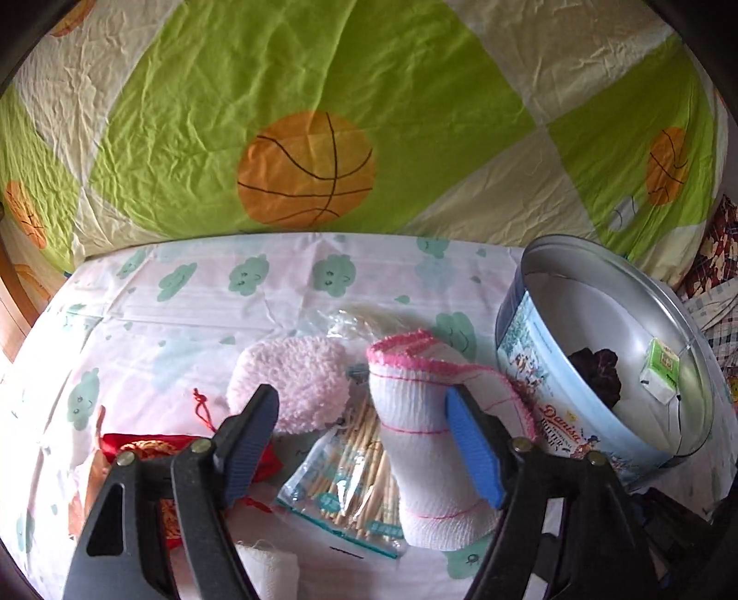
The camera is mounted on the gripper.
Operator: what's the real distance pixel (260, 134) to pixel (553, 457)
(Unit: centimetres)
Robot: ~30.8cm
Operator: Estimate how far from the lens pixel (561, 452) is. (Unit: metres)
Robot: About 0.137m from the camera.
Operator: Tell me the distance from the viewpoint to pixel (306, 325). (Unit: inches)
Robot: Depth: 9.2in.
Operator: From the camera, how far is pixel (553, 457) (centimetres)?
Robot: 6.4cm or so.
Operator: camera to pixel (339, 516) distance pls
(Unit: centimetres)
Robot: About 12.3cm from the camera.
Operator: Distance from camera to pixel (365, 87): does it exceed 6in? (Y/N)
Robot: Y
